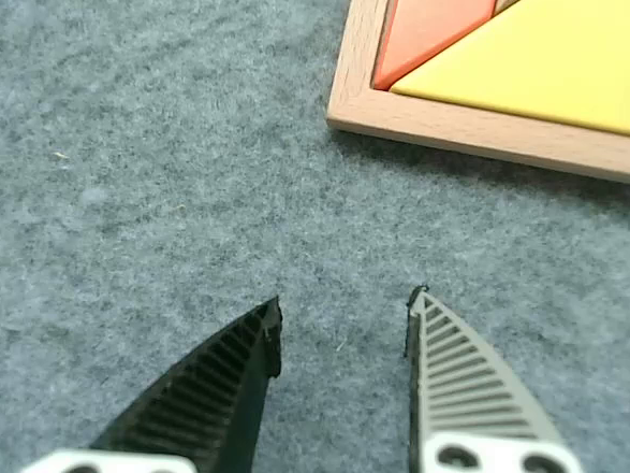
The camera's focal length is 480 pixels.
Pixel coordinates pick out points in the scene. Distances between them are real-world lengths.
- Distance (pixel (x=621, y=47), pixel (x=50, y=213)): 16.0 cm
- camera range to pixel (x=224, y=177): 13.7 cm
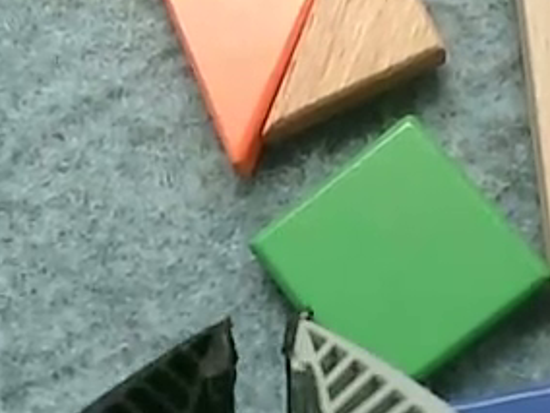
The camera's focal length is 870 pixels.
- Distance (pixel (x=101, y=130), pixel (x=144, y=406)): 7.1 cm
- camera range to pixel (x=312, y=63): 15.0 cm
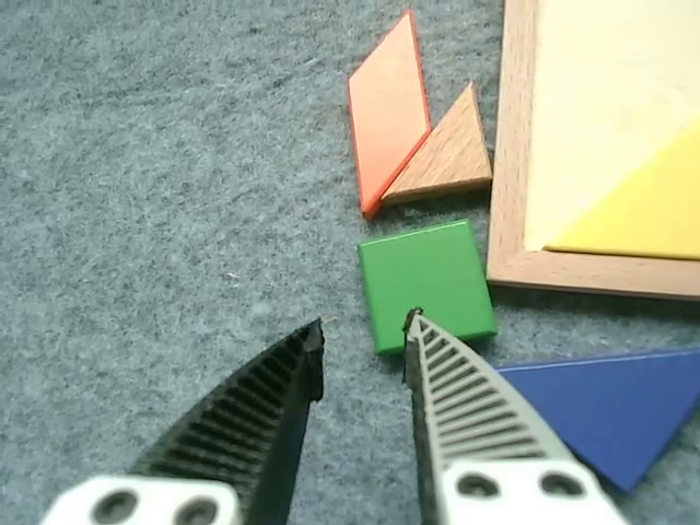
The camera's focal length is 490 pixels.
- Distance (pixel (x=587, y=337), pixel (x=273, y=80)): 13.9 cm
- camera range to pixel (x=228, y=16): 19.8 cm
